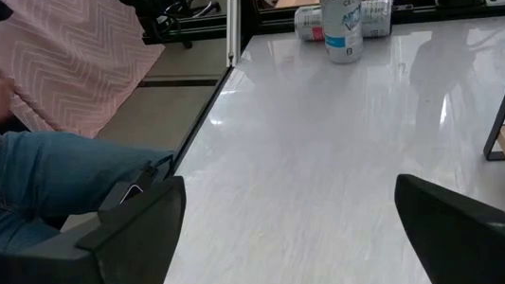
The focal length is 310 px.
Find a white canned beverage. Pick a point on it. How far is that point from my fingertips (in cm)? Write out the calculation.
Where the fingertips would meet: pixel (291, 195), depth ≈ 10.9 cm
White canned beverage: pixel (341, 10), depth ≈ 43.0 cm
Forward = object depth - fingertip depth = 43.0 - 10.9 = 32.1 cm
Right of the fingertips ≈ 10.1 cm
Down from the fingertips ≈ -20.4 cm
Straight-line distance = √(forward² + right² + down²) = √(32.1² + 10.1² + (-20.4)²) = 39.4 cm
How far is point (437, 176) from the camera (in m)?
0.320
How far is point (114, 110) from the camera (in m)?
2.088
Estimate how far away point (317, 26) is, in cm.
50.8
